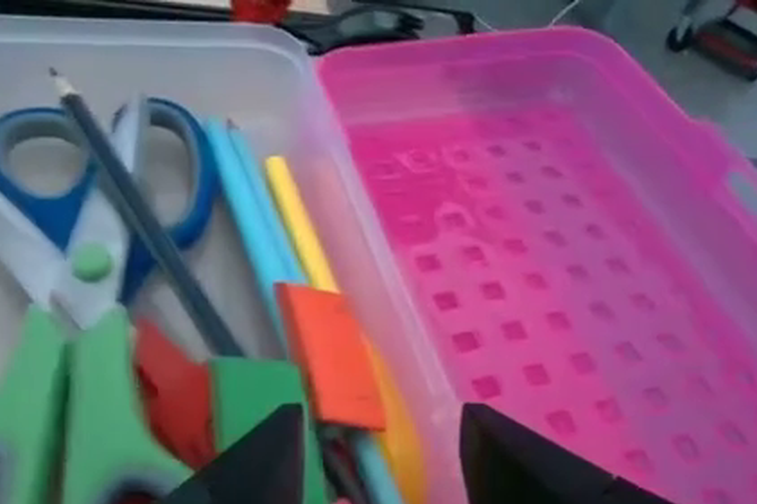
Operator: fingertips to the small red eraser seen at column 325, row 332, forward component along the approach axis only? Answer in cm.
Robot: 4.9
Operator: What is the depth gap between the gripper fingertips and the small green eraser seen at column 257, row 384, along the approach direction only? Answer in cm.
Robot: 2.6
Operator: How far must I push the gripper forward so the fingertips line up with the scissors seen at column 65, row 382? Answer in cm.
Robot: 3.0
Operator: is it lined up with the small green eraser seen at column 257, row 384 within 4 centimetres or not
Write 1 for yes and 0 for no.
Robot: 1
